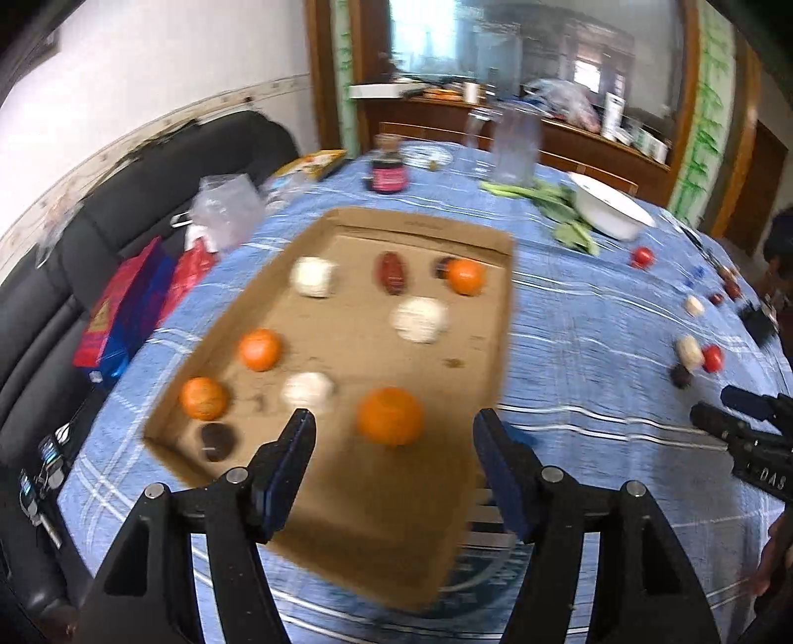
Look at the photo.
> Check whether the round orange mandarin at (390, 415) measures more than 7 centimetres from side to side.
No
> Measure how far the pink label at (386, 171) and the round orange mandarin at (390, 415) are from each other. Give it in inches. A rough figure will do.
Roughly 14 inches
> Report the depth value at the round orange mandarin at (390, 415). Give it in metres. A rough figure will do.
Roughly 0.16 metres
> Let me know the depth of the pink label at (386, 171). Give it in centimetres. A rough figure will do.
Roughly 39 centimetres
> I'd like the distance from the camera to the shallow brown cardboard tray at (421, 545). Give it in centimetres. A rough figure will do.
Roughly 14 centimetres
